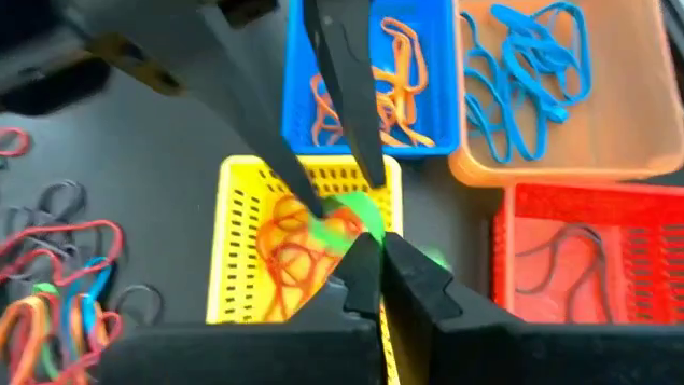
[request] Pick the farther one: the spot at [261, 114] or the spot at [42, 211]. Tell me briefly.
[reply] The more distant is the spot at [42, 211].
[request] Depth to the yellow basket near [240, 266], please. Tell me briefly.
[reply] I'd estimate 9.3 inches.
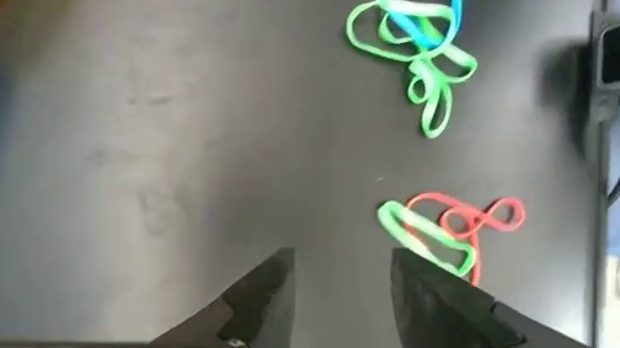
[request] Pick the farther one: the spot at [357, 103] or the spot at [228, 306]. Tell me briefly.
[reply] The more distant is the spot at [357, 103].
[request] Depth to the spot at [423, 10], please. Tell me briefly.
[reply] I'd estimate 10.5 inches.
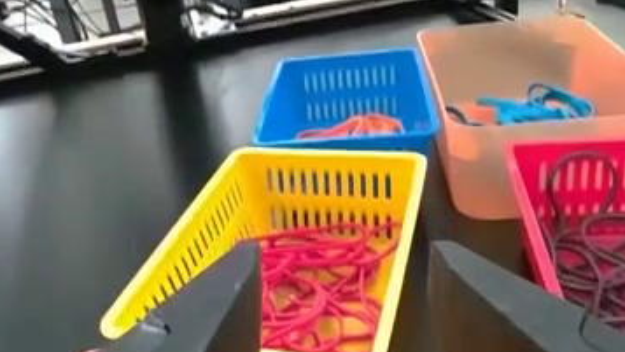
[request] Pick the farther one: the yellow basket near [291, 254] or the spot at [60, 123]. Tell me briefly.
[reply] The more distant is the spot at [60, 123].
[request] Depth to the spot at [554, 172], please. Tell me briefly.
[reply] I'd estimate 12.1 inches.
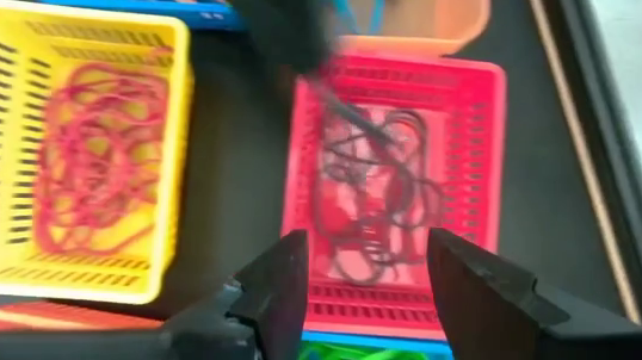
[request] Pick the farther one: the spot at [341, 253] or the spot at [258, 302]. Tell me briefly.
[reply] The more distant is the spot at [341, 253].
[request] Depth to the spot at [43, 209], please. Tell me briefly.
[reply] I'd estimate 9.8 inches.
